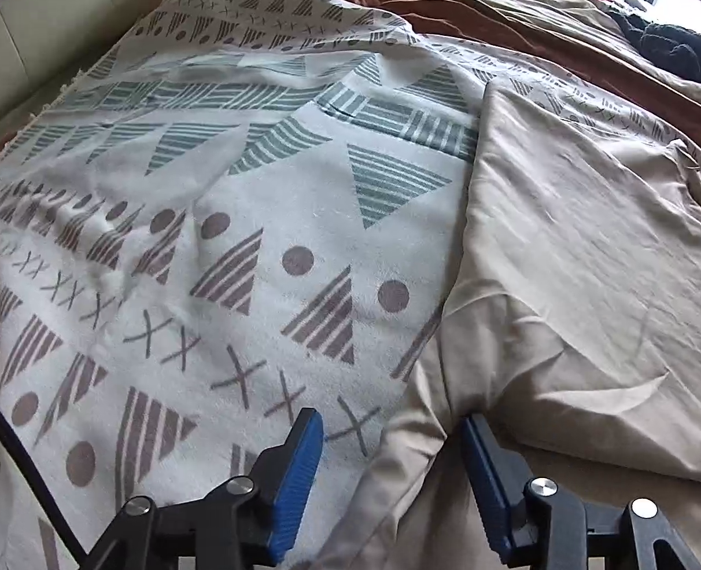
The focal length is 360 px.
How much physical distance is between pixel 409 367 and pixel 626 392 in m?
0.098

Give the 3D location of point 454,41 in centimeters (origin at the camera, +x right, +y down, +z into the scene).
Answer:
(13.3, -35.1, 40.3)

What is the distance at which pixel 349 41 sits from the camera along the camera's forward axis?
342 mm

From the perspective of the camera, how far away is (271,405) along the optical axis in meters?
0.116

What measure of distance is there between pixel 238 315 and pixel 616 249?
0.211 metres

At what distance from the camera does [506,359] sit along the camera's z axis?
11.4cm

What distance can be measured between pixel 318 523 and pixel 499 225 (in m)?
0.150

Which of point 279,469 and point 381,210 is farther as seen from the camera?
point 381,210

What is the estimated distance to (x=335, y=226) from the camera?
173 millimetres

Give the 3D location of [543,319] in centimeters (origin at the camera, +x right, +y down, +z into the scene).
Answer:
(7.3, 1.2, 12.1)

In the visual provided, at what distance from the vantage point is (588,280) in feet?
0.507

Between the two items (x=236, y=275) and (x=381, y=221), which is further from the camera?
(x=381, y=221)

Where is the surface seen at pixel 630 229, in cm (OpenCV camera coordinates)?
(18.8, -4.5, 18.7)

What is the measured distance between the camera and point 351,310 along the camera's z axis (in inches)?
5.71

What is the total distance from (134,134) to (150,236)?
0.481 ft

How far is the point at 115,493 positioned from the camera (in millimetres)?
85

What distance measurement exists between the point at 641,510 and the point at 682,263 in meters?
0.222

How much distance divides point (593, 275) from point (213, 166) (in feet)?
0.736

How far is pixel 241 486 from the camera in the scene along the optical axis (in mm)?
72

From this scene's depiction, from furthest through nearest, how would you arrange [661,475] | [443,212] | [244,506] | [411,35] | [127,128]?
[411,35] > [127,128] > [443,212] > [661,475] > [244,506]

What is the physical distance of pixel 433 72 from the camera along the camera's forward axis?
0.293 meters

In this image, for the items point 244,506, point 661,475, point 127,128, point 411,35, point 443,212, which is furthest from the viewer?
point 411,35

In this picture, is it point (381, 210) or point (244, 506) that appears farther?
point (381, 210)
